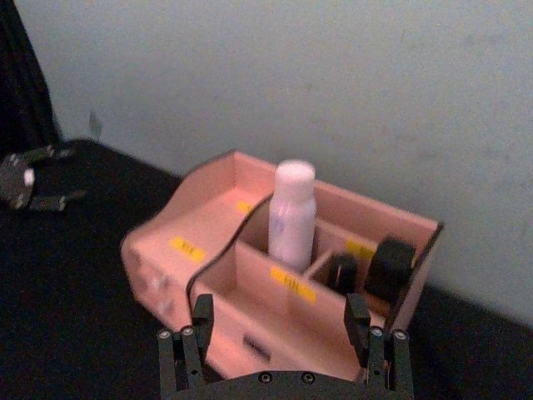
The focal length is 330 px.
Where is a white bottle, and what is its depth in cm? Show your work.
Position in the image: (293, 204)
Edge pixels: (269, 213), (314, 218)
Apparent span = √((314 - 269)² + (218 - 213)²) = 45 px
Real span ≈ 4.1 cm
Depth = focal length · real span / apparent span = 330 · 4.1 / 45 = 30.1 cm
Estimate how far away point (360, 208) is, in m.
0.354
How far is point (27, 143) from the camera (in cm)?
91.2
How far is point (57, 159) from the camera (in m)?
0.436
